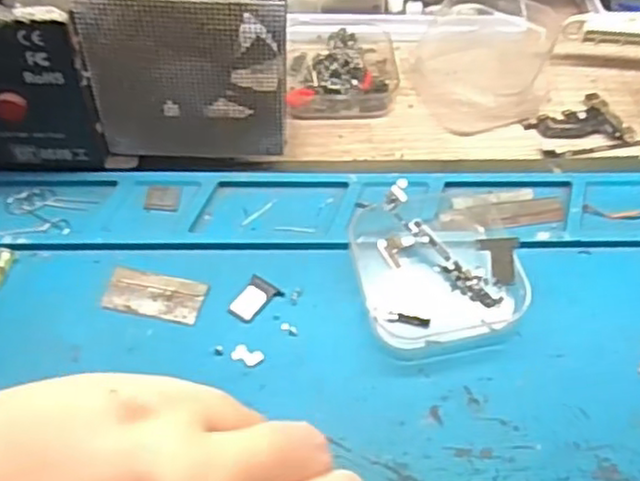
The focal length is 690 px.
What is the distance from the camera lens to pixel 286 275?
28.1cm

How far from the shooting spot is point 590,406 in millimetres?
248

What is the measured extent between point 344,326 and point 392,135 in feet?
0.388

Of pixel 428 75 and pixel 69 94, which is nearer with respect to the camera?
pixel 69 94

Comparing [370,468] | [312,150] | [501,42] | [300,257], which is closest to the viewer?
[370,468]

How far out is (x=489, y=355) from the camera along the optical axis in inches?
10.25

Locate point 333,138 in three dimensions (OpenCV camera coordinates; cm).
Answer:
(0.7, -5.0, 33.9)

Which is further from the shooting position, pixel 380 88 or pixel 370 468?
pixel 380 88

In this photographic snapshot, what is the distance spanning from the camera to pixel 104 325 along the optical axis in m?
0.265

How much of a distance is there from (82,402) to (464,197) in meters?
0.203

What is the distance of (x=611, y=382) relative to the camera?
25.4 cm

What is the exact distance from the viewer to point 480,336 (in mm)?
264

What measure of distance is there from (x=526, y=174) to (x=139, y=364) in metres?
0.190

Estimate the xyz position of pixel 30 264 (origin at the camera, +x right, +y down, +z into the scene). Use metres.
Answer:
(-0.118, 0.010, 0.283)

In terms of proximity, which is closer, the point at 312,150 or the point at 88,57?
the point at 88,57

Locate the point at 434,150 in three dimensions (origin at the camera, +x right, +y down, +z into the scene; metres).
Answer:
(0.057, -0.045, 0.335)

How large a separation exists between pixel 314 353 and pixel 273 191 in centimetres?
8.3

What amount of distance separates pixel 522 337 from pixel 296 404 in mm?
91

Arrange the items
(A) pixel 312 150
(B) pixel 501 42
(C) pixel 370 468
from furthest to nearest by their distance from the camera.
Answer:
(B) pixel 501 42 → (A) pixel 312 150 → (C) pixel 370 468

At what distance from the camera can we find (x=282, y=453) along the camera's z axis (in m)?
0.163

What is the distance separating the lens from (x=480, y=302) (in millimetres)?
271

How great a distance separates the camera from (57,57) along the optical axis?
261 millimetres

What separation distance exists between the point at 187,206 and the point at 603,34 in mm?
237
